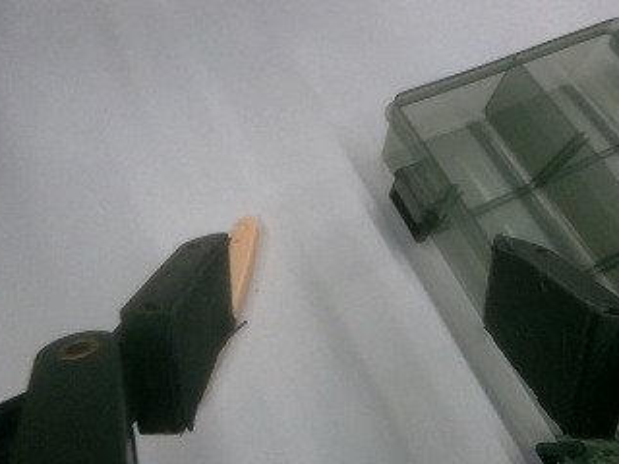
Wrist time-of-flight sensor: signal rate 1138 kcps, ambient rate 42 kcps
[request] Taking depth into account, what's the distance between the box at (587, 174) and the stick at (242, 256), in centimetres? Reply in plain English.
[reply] My estimate is 14.9 cm.
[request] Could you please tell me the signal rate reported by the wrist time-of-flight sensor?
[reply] 1138 kcps
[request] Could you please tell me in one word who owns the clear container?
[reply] Unknown
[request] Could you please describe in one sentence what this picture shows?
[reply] Two dark gripper fingers are held over a pale surface, with a thin orange-tan stick-like object partly behind the left finger and a transparent, divided plastic container on the right.
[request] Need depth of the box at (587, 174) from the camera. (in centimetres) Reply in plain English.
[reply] 17.3 cm, roughly.
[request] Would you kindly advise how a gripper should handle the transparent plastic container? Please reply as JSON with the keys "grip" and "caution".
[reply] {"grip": "Hold one of the side walls gently but firmly and lift slowly, keeping it level.", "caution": "Avoid squeezing hard, as thin plastic may crack or flex."}
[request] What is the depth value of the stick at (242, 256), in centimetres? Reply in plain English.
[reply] Estimated at 18.0 cm.
